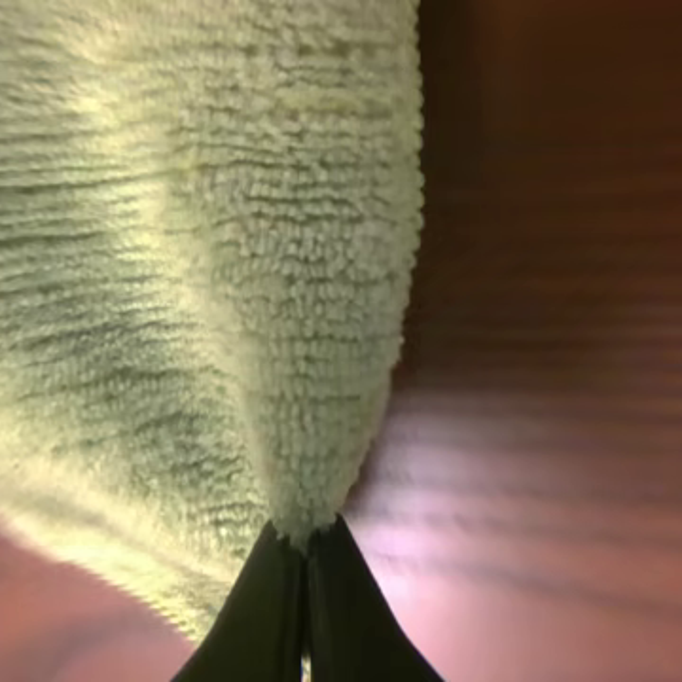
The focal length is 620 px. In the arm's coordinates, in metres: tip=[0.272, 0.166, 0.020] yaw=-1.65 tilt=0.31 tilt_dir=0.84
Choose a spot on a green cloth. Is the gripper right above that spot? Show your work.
Green cloth: at (57, 205)
Going straight down, the gripper lands at: (326, 487)
Gap right in the image ≈ -0.056 m
Gap up in the image ≈ 0.053 m
Image right, in the arm's axes = (cos(yaw), sin(yaw)) = (cos(-1.65), sin(-1.65)) = (-0.079, -0.997)
Image up, in the arm's axes = (-sin(yaw), cos(yaw)) = (0.997, -0.079)
Move = gap right · image right + gap up · image up = -0.056 · (-0.079, -0.997) + 0.053 · (0.997, -0.079) = (0.057, 0.052) m
New position = tip + move = (0.272, 0.166) + (0.057, 0.052) = (0.329, 0.218) m
Distance to move = √(0.057² + 0.052²) = 0.077 m
Lined up (within 0.02 m)? 0.077 ≥ 0.02, so no
